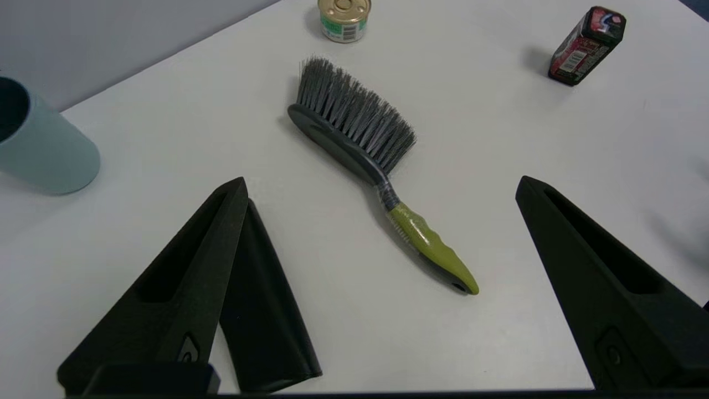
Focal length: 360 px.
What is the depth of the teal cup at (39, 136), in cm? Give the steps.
Actual size: about 6.8 cm
Edge pixels: (8, 174), (59, 113)
Apparent size = sqrt((59 - 8)^2 + (174 - 113)^2) = 80 px
Distance = focal length * actual size / apparent size = 360 * 6.8 / 80 = 30.6 cm
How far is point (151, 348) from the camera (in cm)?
6.3
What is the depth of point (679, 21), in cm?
50.2
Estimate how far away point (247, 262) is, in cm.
32.3
